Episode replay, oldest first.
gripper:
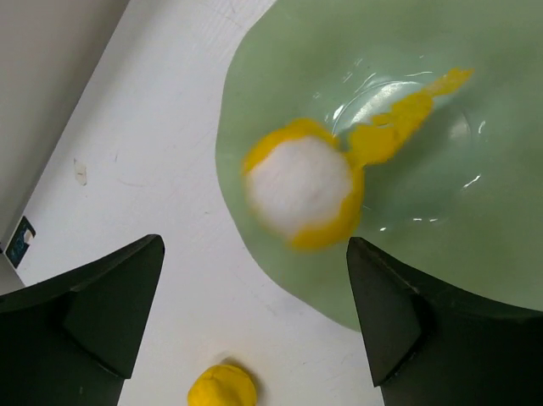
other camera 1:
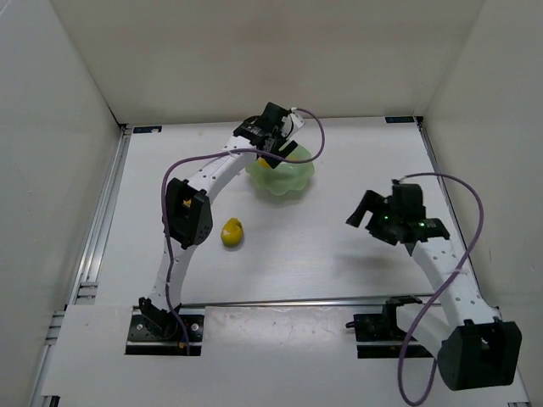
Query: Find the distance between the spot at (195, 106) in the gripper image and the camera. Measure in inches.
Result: It's 11.8 inches away.
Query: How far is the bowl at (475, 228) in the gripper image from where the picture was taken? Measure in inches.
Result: About 8.8 inches from the camera.
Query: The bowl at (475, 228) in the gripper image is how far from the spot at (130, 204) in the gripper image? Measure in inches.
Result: That's roughly 12.8 inches.
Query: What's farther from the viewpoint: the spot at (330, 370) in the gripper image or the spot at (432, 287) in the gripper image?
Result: My answer is the spot at (330, 370) in the gripper image.
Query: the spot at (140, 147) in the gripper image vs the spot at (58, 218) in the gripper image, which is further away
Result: the spot at (58, 218) in the gripper image
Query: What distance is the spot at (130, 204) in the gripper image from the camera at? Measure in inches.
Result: About 14.5 inches.
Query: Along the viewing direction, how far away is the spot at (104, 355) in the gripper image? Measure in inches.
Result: Estimated at 3.9 inches.
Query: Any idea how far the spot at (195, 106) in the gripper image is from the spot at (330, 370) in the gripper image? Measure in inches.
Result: I'd say 10.6 inches.
